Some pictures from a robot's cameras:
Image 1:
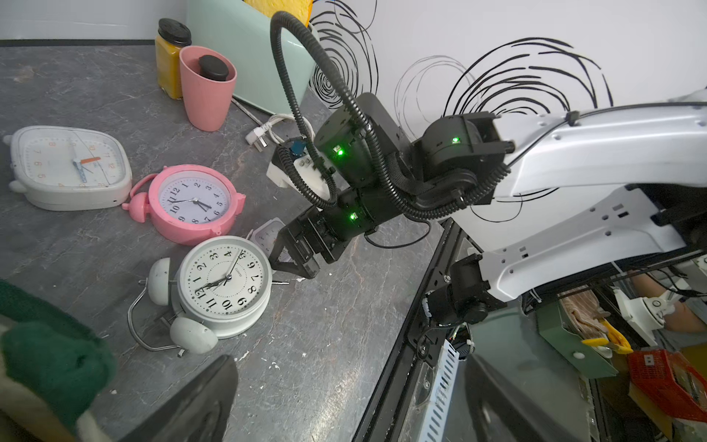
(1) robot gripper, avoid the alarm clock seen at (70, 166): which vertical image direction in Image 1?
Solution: Down.
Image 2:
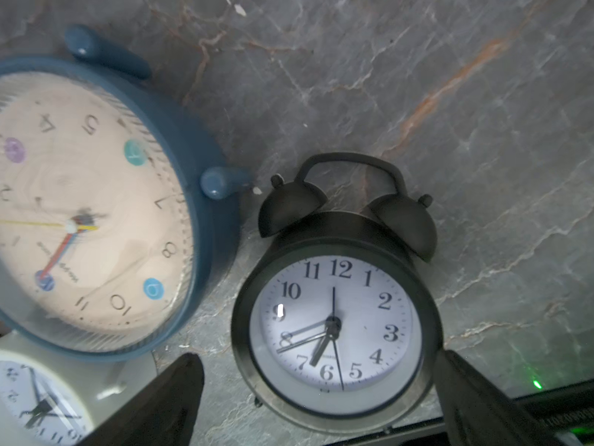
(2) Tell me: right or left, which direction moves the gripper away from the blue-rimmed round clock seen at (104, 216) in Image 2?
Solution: Right.
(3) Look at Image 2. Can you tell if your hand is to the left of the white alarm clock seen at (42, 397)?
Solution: Nope.
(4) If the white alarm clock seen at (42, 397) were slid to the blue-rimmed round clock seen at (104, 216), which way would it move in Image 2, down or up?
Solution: Up.
